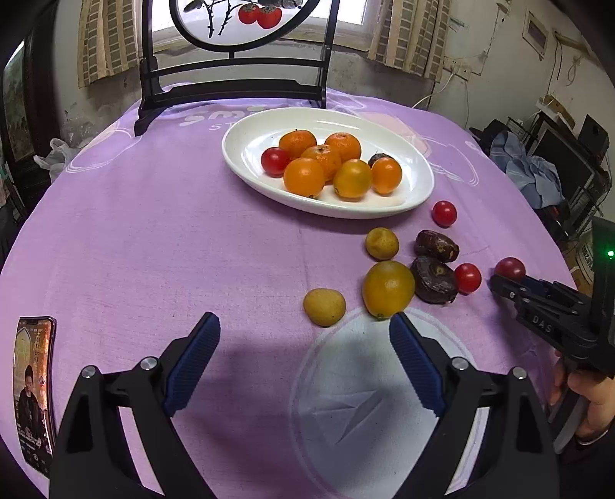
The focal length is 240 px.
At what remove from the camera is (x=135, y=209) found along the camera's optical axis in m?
0.199

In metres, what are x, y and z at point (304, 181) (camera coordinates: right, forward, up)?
(0.000, 0.197, 0.061)

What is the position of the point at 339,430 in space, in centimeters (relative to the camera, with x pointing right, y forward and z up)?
(2.2, 11.3, -10.9)

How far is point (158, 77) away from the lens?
0.306m

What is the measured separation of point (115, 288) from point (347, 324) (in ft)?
0.614

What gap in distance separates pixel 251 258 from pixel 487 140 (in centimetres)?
125.9

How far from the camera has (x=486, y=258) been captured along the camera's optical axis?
0.218 meters

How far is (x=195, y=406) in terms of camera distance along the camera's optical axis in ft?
0.365

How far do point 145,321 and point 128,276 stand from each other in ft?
0.153

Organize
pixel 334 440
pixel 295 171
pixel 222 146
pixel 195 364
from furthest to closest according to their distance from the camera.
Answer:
pixel 222 146
pixel 295 171
pixel 334 440
pixel 195 364

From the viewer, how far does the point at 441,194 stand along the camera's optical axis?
27.8 cm

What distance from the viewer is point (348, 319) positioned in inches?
6.32

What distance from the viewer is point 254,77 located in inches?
31.49

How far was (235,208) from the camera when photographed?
213mm

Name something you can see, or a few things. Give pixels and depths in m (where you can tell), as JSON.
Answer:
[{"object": "larger yellow-orange fruit", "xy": [388, 289], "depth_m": 0.146}, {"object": "phone", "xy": [33, 387]}, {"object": "round painted screen", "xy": [231, 92], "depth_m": 0.355}, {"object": "white oval plate", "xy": [246, 149], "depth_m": 0.264}, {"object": "small yellow fruit", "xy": [324, 307], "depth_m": 0.144}]

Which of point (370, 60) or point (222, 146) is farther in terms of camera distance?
point (370, 60)

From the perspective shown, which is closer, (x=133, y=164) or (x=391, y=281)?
(x=391, y=281)

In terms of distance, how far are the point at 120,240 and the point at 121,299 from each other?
2.56 inches
